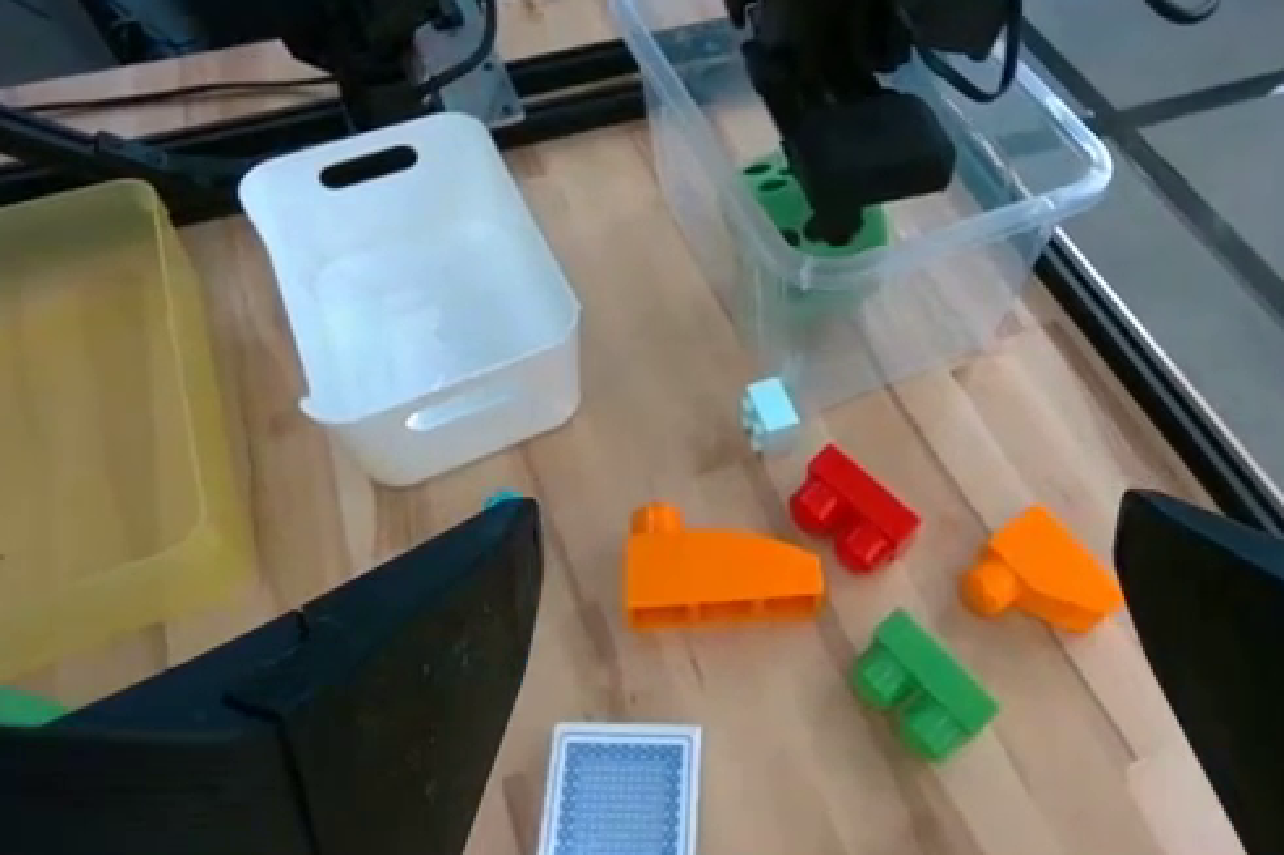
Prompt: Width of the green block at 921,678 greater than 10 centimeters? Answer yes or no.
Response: no

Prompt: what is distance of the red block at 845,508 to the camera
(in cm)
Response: 44.0 centimeters

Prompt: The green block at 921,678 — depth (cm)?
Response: 38.8 centimeters

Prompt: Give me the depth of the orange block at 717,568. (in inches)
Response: 16.2 inches

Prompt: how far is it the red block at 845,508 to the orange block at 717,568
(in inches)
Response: 3.0 inches

